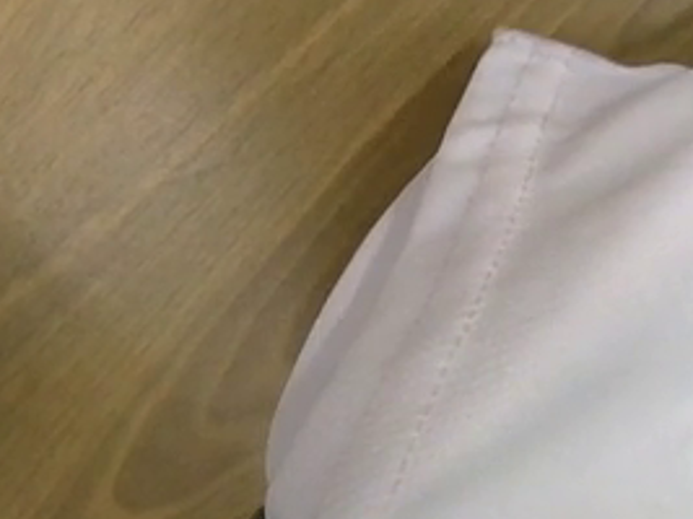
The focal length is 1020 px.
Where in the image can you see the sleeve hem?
[408,403]

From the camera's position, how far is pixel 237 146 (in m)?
0.22

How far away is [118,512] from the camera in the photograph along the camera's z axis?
24.3 centimetres

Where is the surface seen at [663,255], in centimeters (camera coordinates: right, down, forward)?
(6.8, -0.1, 22.0)

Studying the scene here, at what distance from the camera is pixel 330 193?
0.22m

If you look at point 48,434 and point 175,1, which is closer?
point 175,1

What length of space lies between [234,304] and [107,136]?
1.75 inches

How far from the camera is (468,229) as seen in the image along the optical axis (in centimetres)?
21.6

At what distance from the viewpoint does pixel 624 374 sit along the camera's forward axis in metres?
0.23

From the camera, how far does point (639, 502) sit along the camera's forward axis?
23.2cm

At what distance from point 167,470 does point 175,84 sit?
0.295 ft

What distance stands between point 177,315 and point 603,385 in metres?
0.10

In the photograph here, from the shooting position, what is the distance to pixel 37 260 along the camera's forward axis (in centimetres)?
22.4

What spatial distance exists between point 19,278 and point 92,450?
4.4 cm

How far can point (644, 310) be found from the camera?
22.3 centimetres

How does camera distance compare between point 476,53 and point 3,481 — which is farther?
point 3,481

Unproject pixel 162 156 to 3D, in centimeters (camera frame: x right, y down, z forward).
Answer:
(-3.9, -2.1, 21.8)
